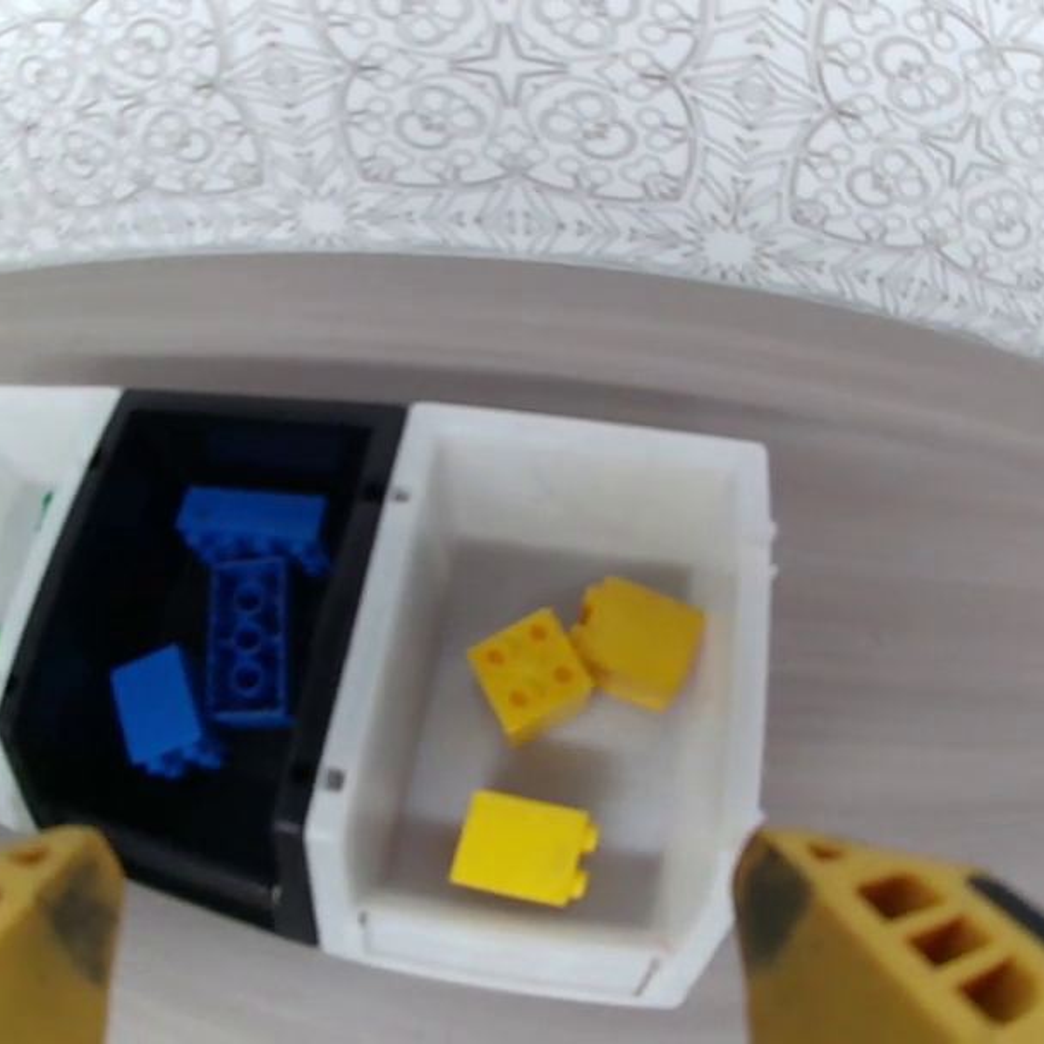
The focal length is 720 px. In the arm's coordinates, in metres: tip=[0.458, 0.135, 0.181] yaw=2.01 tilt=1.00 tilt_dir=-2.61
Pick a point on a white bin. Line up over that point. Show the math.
White bin: at (577, 498)
Where the gripper would land: (507, 888)
Error right in the image ≈ 0.030 m
Error up in the image ≈ 0.130 m
Image right, in the arm's axes = (cos(yaw), sin(yaw)) = (cos(2.01), sin(2.01)) = (-0.425, 0.905)
Image up, in the arm's axes = (-sin(yaw), cos(yaw)) = (-0.905, -0.425)
Move = error right × image right + error up × image up = 0.030 × (-0.425, 0.905) + 0.130 × (-0.905, -0.425) = (-0.130, -0.028) m
Target = tip + move = (0.458, 0.135) + (-0.130, -0.028) = (0.328, 0.107) m
Length of the move = √((-0.130)² + (-0.028)²) = 0.133 m
Lined up to begin with (within 0.02 m)? 0.133 ≥ 0.02, so no
